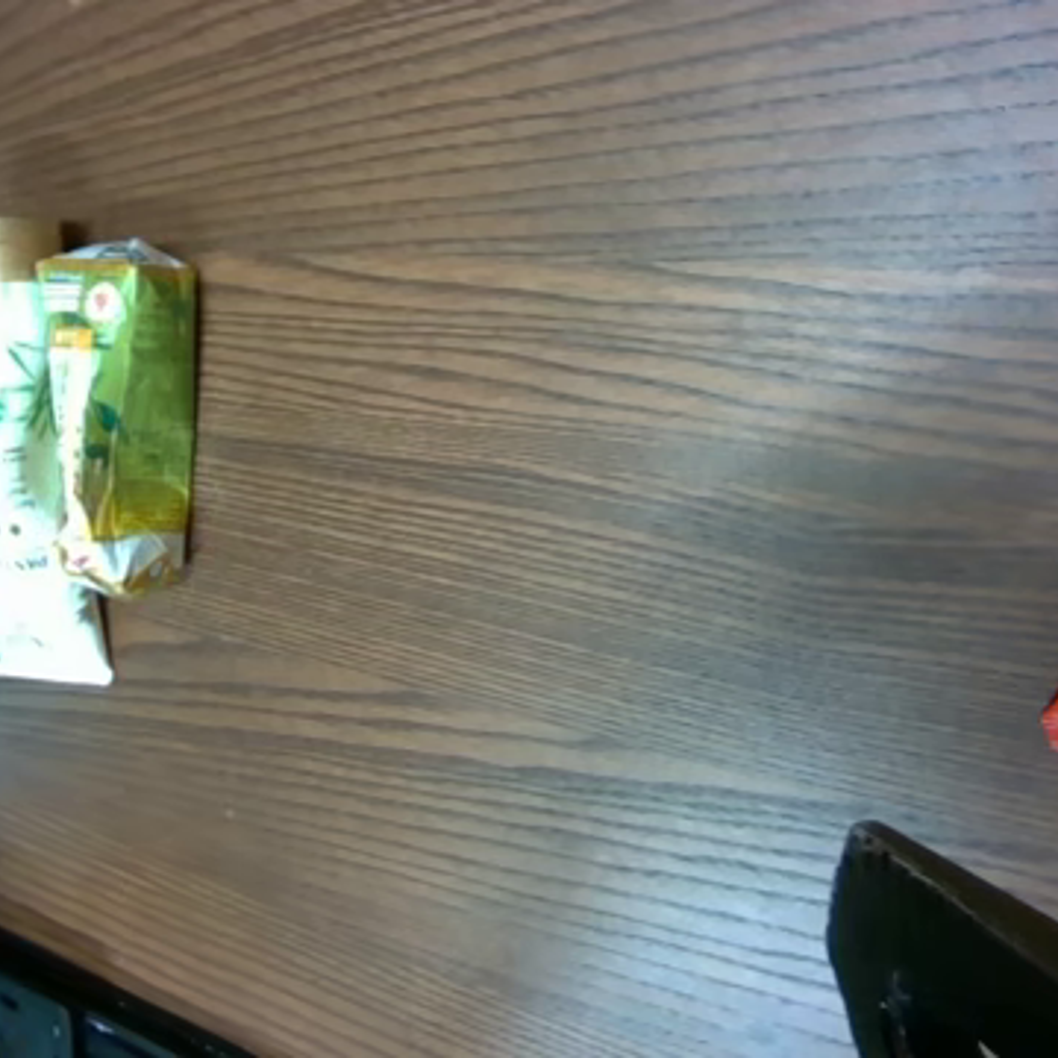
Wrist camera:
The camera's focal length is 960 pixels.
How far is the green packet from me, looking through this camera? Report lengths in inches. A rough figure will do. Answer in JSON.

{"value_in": 14}

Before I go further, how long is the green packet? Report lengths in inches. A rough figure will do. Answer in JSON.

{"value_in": 5}

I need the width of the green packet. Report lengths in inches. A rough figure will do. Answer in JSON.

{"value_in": 2}

